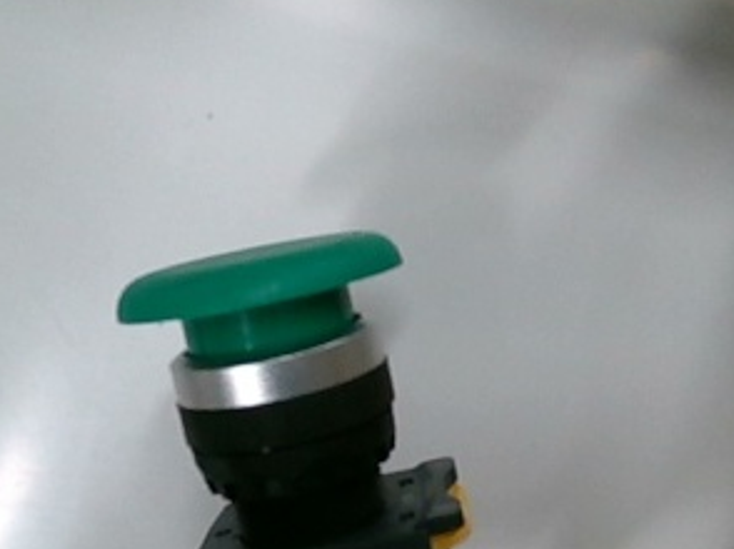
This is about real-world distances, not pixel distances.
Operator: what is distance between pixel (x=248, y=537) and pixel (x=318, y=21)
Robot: Estimated: 9.6cm.
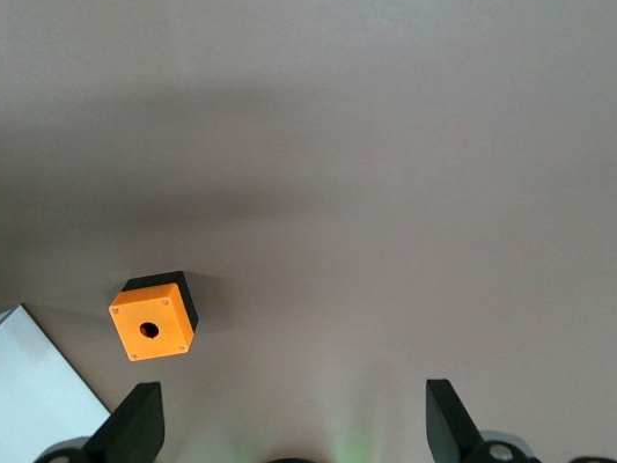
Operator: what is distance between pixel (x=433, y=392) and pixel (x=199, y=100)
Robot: Estimated: 41.8cm.
